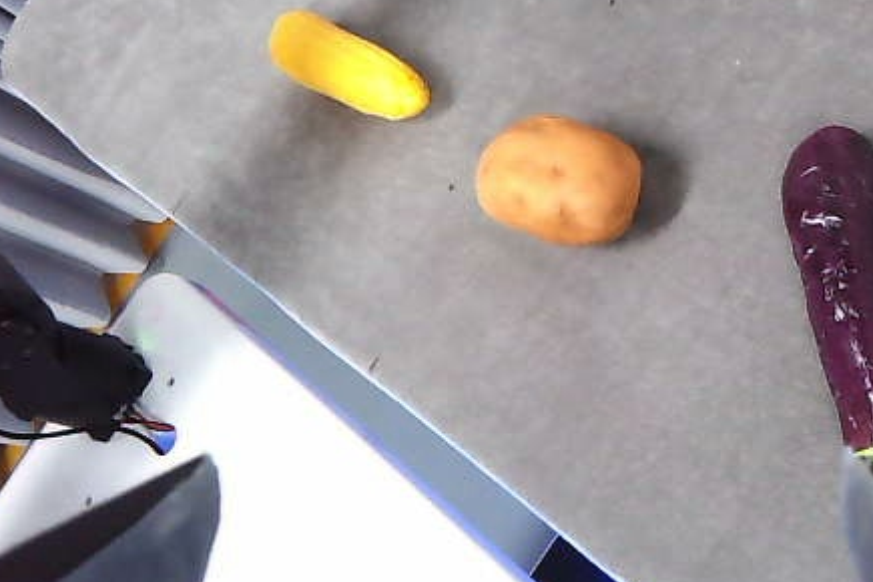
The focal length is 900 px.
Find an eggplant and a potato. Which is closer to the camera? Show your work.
Eggplant: at (837, 185), depth ~ 38.4 cm
Potato: at (556, 179), depth ~ 43.3 cm
Depths: 38.4 < 43.3
Answer: eggplant
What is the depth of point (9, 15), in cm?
138.0
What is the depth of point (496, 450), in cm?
46.4
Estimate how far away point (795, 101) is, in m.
0.447
